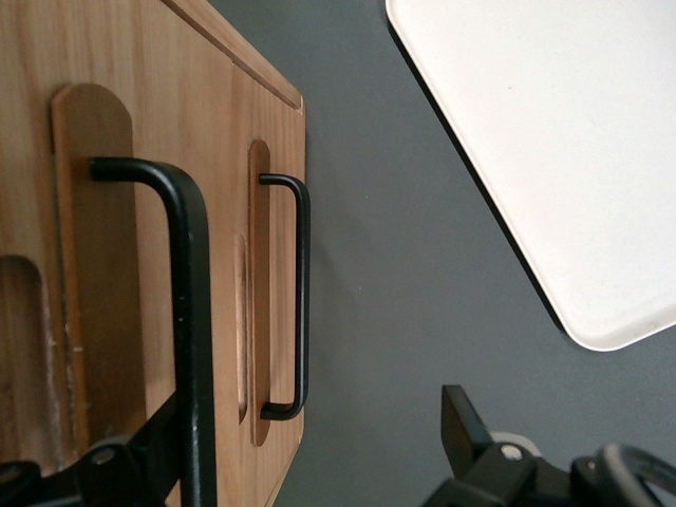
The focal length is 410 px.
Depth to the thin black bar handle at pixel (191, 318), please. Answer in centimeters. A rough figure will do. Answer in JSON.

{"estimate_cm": 12}

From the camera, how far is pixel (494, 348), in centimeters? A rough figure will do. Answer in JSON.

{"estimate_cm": 39}

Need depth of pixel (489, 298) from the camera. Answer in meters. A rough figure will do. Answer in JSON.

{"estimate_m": 0.38}

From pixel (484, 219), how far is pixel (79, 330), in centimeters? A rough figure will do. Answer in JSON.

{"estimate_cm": 33}

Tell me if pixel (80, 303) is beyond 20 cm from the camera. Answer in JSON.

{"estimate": false}

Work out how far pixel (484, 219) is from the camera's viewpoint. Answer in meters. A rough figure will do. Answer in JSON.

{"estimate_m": 0.37}

